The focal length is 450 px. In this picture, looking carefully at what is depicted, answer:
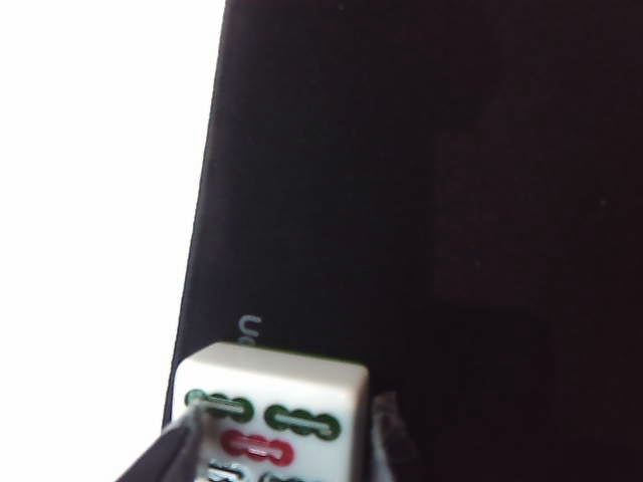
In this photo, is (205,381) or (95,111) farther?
(95,111)

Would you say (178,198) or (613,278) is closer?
(613,278)

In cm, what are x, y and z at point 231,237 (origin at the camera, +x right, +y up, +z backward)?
(-2.8, 0.1, -13.0)

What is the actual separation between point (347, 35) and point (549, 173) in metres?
0.061

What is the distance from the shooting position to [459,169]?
0.372 feet

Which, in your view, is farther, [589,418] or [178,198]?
[178,198]

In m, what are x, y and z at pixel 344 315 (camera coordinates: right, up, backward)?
(0.004, -0.020, -0.123)

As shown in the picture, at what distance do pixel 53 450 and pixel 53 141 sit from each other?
0.103 metres

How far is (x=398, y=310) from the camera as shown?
11.9 cm

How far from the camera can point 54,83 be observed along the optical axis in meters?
0.145

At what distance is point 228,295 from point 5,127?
3.81 inches

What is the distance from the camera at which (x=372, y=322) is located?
121 mm

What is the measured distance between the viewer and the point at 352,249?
0.399 feet

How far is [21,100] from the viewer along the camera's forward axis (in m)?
0.149

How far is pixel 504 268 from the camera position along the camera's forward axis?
0.112 m

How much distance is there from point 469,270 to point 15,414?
15.9cm

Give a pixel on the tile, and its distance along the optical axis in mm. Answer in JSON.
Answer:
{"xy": [269, 423], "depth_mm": 100}

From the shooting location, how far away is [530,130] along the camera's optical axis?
4.29 inches
